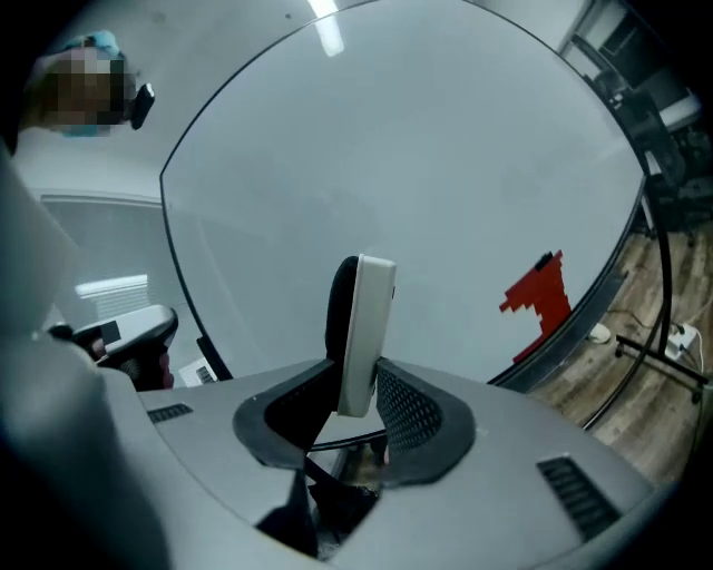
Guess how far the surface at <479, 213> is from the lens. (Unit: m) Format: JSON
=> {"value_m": 0.149}
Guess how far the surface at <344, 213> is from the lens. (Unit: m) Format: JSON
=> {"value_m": 0.182}
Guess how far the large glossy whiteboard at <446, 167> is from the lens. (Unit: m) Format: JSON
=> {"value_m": 0.151}
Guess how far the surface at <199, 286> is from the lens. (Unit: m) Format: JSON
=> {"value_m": 0.258}
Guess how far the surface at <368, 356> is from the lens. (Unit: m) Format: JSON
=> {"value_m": 0.101}
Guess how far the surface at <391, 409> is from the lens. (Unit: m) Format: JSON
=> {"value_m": 0.087}
